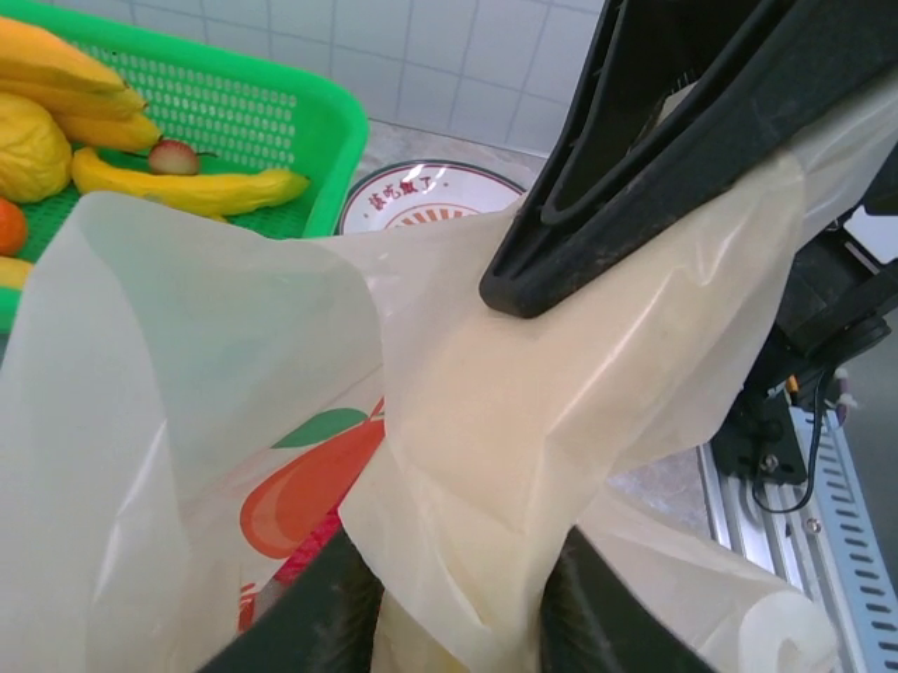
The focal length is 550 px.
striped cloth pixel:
No striped cloth in this image
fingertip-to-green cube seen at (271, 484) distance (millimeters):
Green cube not found
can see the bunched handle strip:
Yes
